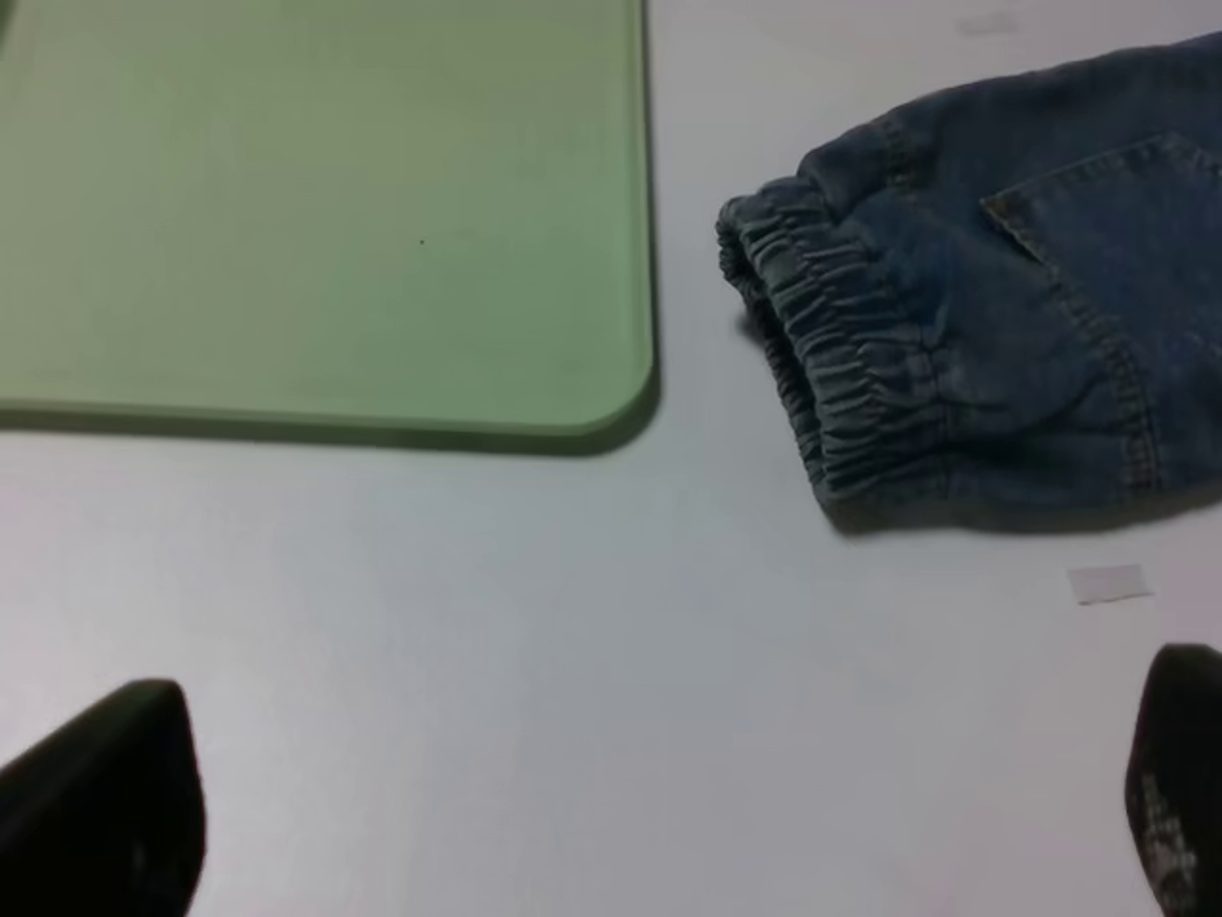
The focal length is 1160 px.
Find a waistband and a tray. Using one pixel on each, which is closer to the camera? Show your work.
Waistband: at (841, 365), depth ~ 37.3 cm
Tray: at (327, 191), depth ~ 44.3 cm
Depths: 37.3 < 44.3
Answer: waistband
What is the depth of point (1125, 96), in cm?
46.0
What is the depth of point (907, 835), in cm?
33.7
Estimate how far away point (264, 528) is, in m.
0.381
